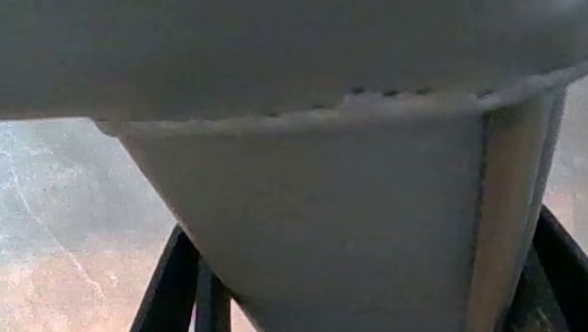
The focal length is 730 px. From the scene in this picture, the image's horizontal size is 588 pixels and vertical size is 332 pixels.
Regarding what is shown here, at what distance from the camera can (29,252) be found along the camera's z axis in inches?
25.27

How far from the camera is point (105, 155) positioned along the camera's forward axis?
26.80 inches

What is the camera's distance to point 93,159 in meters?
0.679

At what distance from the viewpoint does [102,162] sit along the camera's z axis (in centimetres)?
67.6

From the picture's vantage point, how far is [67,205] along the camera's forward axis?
65.9 centimetres
